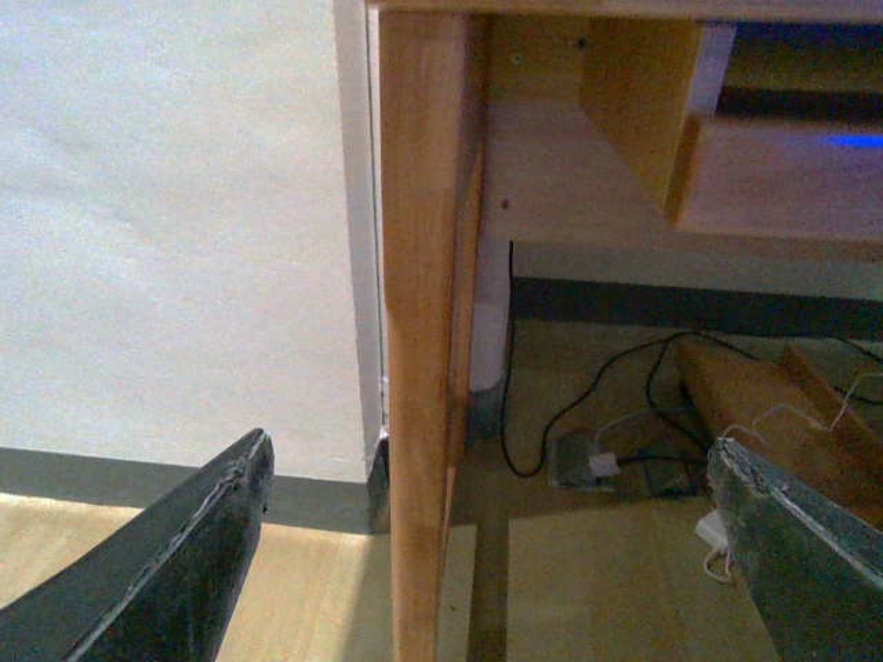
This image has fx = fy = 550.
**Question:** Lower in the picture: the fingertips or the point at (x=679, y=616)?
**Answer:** the point at (x=679, y=616)

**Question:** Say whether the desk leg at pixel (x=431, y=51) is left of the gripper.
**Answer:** yes

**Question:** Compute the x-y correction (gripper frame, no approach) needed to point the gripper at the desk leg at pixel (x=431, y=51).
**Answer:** left 1.3 centimeters, up 5.9 centimeters

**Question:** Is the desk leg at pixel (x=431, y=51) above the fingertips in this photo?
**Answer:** yes

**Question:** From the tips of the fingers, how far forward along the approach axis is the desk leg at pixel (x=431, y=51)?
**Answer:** 18.4 centimeters

